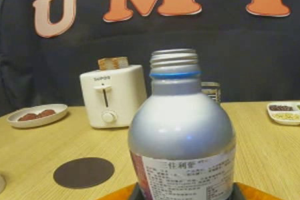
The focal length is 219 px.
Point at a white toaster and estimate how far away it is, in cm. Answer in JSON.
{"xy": [112, 95], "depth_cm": 51.1}
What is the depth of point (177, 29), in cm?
81.8
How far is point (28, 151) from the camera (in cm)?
39.1
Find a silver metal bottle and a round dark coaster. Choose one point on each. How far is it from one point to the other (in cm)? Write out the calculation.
Silver metal bottle: at (180, 131), depth: about 10.7 cm
Round dark coaster: at (83, 172), depth: about 31.7 cm
Offset across the image: about 18.9 cm
Depth offset = 31.7 - 10.7 = 21.0 cm
Total distance = sqrt(offset across the image^2 + depth offset^2) = sqrt(18.9^2 + 21.0^2) = 28.3 cm
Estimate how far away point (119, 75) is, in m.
0.505
